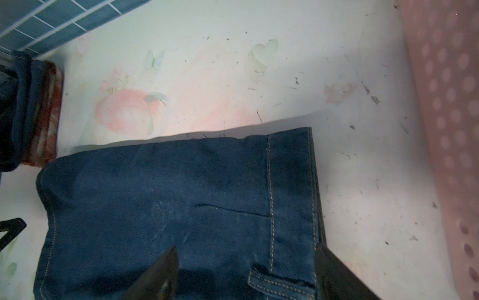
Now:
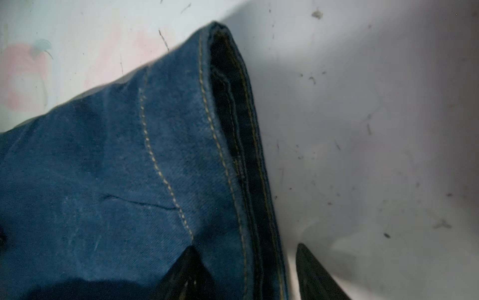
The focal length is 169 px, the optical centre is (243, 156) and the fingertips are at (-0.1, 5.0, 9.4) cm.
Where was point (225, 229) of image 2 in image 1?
[302, 232]
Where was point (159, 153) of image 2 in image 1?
[276, 182]
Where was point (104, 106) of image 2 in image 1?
[220, 148]
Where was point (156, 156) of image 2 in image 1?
[273, 183]
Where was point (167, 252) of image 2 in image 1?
[249, 247]
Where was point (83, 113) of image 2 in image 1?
[205, 150]
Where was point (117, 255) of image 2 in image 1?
[207, 246]
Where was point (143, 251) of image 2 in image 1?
[231, 244]
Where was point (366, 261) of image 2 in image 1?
[375, 257]
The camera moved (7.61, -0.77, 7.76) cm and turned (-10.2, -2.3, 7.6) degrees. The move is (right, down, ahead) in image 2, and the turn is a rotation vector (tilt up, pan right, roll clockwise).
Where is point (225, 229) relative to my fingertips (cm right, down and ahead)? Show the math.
In image 1: (302, 232)
Lens distortion: small
Without the rotation = (302, 232) rotated by (10.2, 2.3, -7.6) degrees = (313, 191)
Disparity in x = 313 - 225 = 88 px
Pixels from centre = 313 - 243 = 70 px
Depth = (focal length × move right - pixels from centre × move ahead) / disparity = (169 × 7.61 - 70 × 7.76) / 88 = (1286.09 - 543.2) / 88 = 742.89 / 88 = 8.4 cm
Right of the camera ≈ -0.9 cm
Down from the camera ≈ 3.4 cm
From the fingertips = (right, down, depth) - fingertips = (-0.9, 3.4, 8.4) - (-0.1, 5.0, 9.4) = (-0.8, -1.6, -1.0) cm
Between the fingers? no
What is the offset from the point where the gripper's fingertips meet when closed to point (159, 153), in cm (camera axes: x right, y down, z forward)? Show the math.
In image 1: (276, 182)
Lens distortion: small
Without the rotation = (276, 182) rotated by (10.2, 2.3, -7.6) degrees = (284, 147)
Disparity in x = 284 - 159 = 125 px
Pixels from centre = 284 - 243 = 41 px
Depth = (focal length × move right - pixels from centre × move ahead) / disparity = (169 × 7.61 - 41 × 7.76) / 125 = (1286.09 - 318.16) / 125 = 967.93 / 125 = 7.7 cm
Right of the camera = (x - centre x) × depth / focal length = (159 - 243) × 7.7 / 169 = -3.8 cm
Down from the camera = (y - centre y) × depth / focal length = (153 - 156) × 7.7 / 169 = -0.1 cm
From the fingertips = (right, down, depth) - fingertips = (-3.8, -0.1, 7.7) - (-0.1, 5.0, 9.4) = (-3.7, -5.1, -1.7) cm
Between the fingers? no
